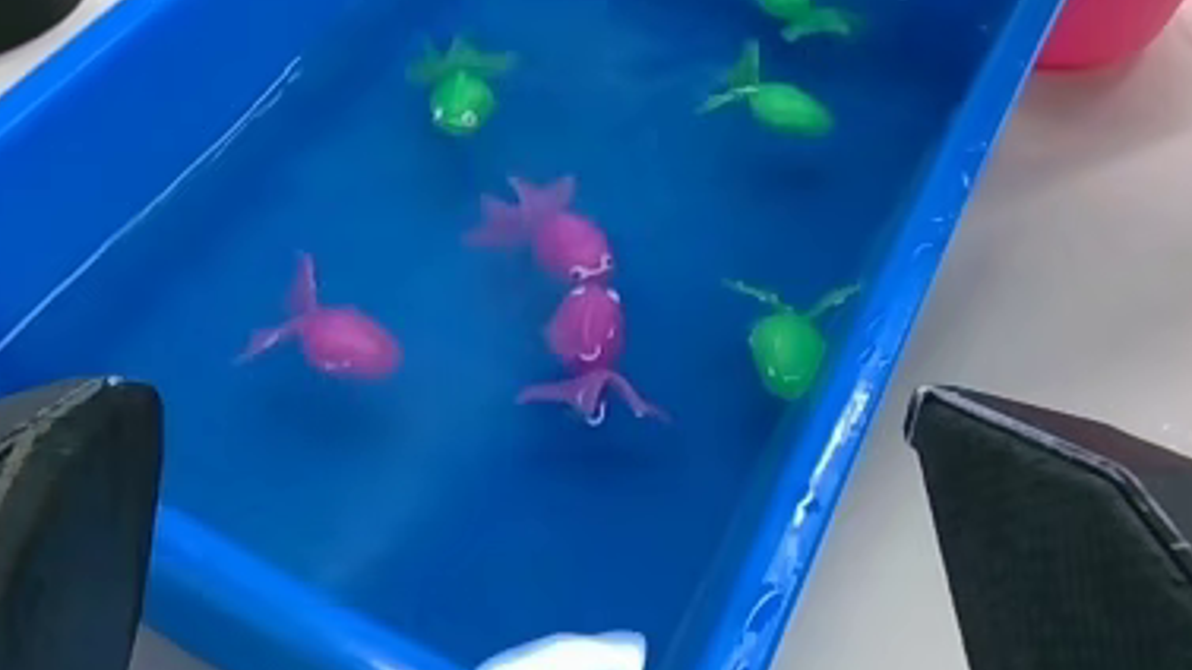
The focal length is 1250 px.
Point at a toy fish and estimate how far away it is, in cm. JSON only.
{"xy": [349, 346], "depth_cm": 29.1}
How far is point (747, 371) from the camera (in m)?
0.30
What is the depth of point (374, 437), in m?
0.28
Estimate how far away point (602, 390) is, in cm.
29.2
